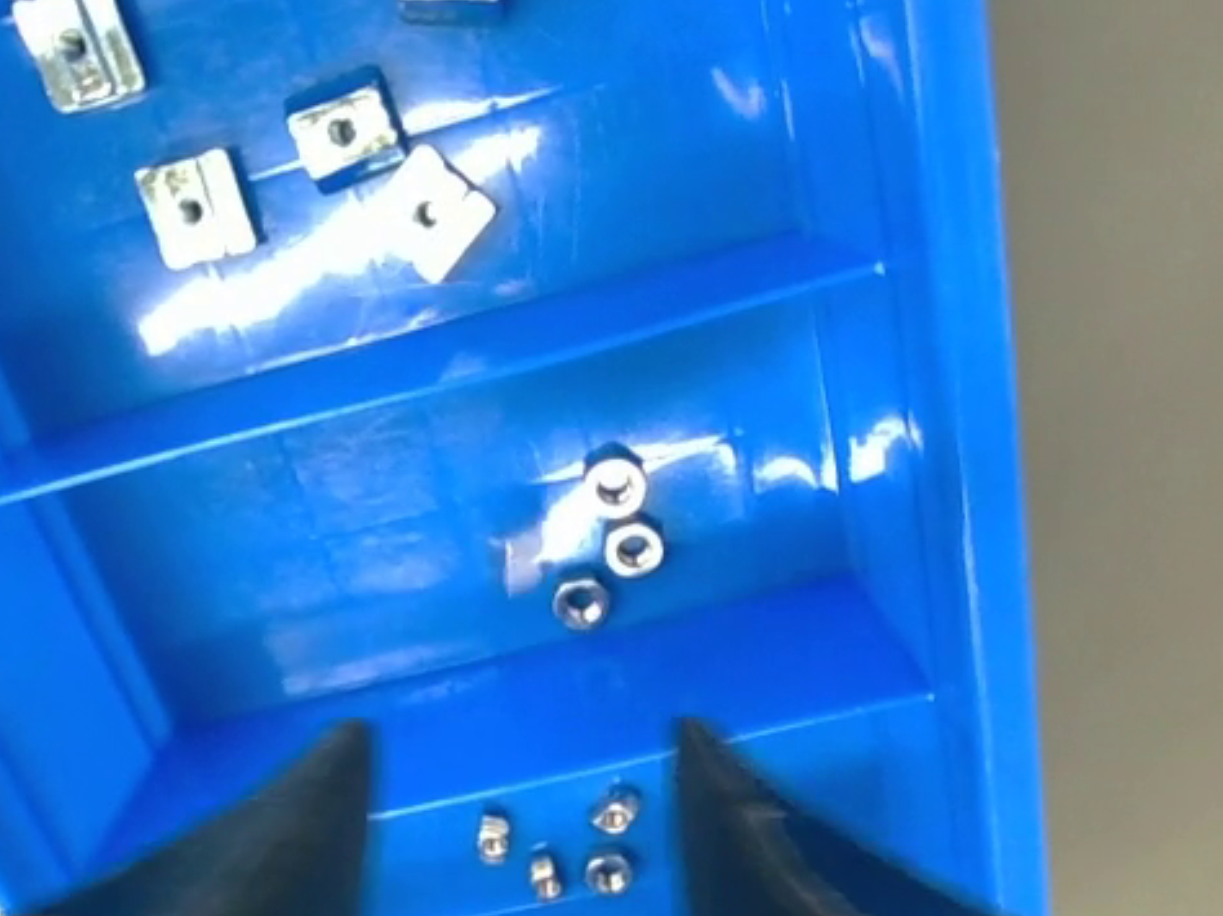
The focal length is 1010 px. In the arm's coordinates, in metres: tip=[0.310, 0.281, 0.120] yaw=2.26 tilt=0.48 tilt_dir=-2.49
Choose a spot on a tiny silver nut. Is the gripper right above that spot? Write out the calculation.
Tiny silver nut: pixel (607, 870)
Spot straight below the gripper: (518, 525)
Offset right in the image ≈ 0.025 m
Offset up in the image ≈ -0.101 m
Image right, in the arm's axes = (cos(yaw), sin(yaw)) = (cos(2.26), sin(2.26)) = (-0.636, 0.772)
Image up, in the arm's axes = (-sin(yaw), cos(yaw)) = (-0.772, -0.636)
Move = offset right × image right + offset up × image up = 0.025 × (-0.636, 0.772) + (-0.101) × (-0.772, -0.636) = (0.062, 0.084) m
Goal = tip + move = (0.310, 0.281) + (0.062, 0.084) = (0.372, 0.365) m
Distance to move = √(0.062² + 0.084²) = 0.104 m
Lined up (within 0.02 m)? 0.104 ≥ 0.02, so no
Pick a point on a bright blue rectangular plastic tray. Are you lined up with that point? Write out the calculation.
Bright blue rectangular plastic tray: pixel (91, 522)
Spot straight below the gripper: (518, 525)
Offset right in the image ≈ -0.102 m
Offset up in the image ≈ 0.001 m
Image right, in the arm's axes = (cos(yaw), sin(yaw)) = (cos(2.26), sin(2.26)) = (-0.636, 0.772)
Image up, in the arm's axes = (-sin(yaw), cos(yaw)) = (-0.772, -0.636)
Move = offset right × image right + offset up × image up = -0.102 × (-0.636, 0.772) + 0.001 × (-0.772, -0.636) = (0.064, -0.079) m
Goal = tip + move = (0.310, 0.281) + (0.064, -0.079) = (0.374, 0.202) m
Distance to move = √(0.064² + (-0.079)²) = 0.102 m
Lined up (within 0.02 m)? 0.102 ≥ 0.02, so no
